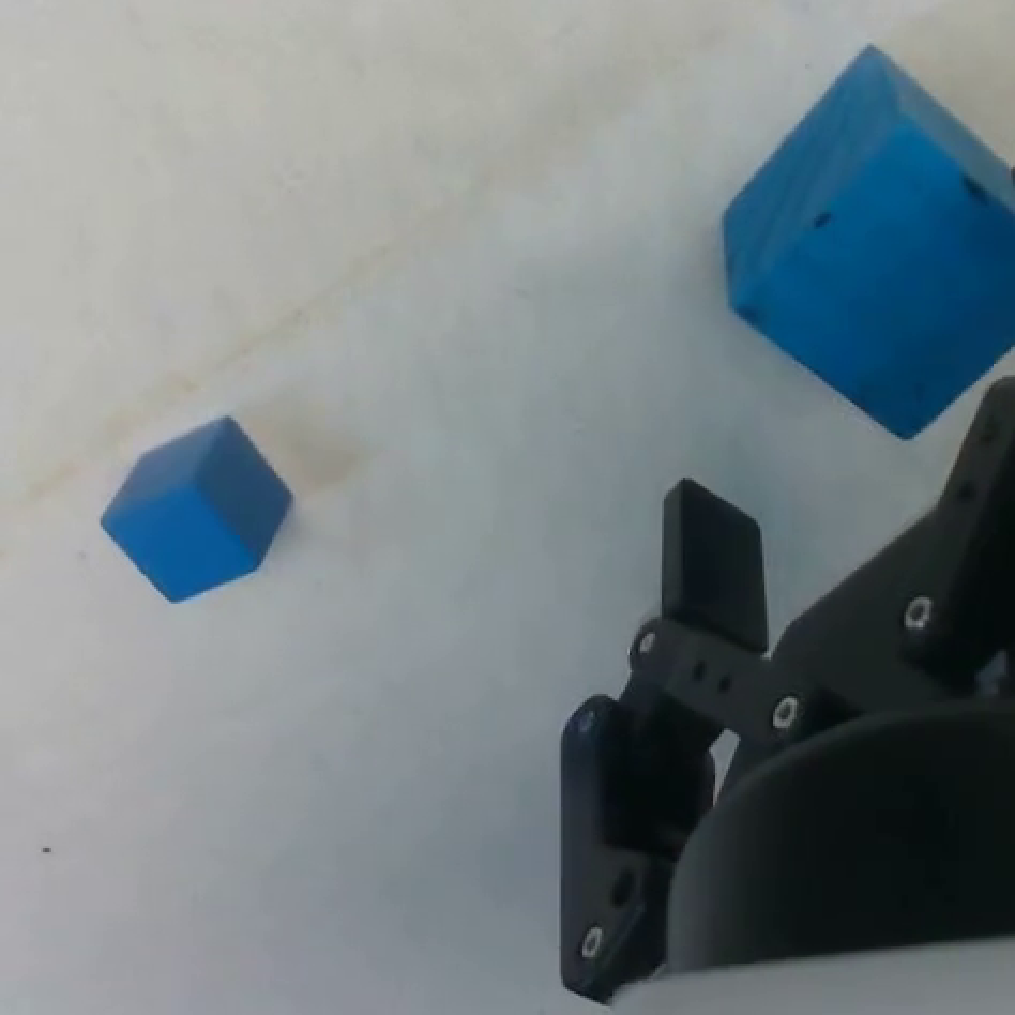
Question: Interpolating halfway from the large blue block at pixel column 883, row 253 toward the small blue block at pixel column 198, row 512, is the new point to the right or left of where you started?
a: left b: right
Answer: a

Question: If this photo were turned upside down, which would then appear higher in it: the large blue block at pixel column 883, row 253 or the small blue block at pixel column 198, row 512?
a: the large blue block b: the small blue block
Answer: b

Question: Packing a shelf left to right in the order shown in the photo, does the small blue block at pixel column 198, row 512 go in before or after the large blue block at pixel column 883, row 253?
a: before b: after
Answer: a

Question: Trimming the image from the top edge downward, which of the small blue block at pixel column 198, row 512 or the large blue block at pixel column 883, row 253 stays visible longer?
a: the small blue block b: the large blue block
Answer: a

